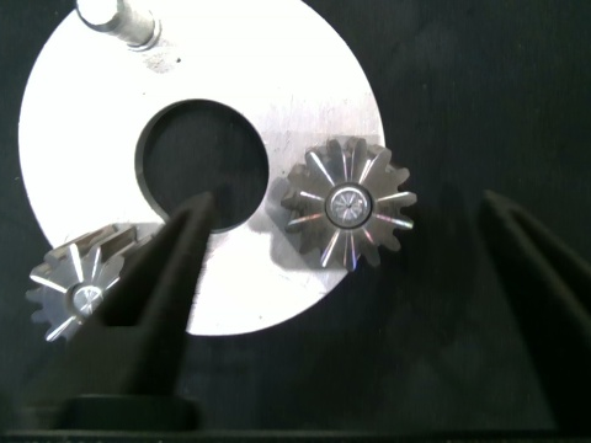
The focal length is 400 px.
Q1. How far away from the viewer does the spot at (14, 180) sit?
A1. 16.3 centimeters

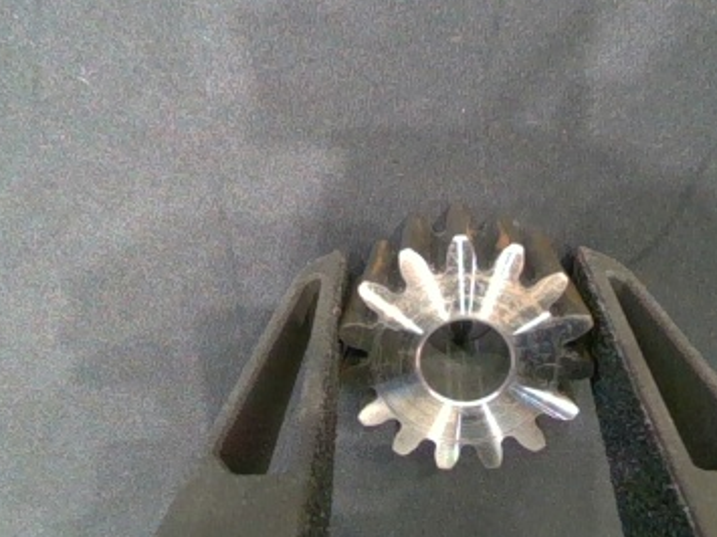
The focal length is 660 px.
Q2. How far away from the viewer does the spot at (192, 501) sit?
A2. 7.2 centimeters

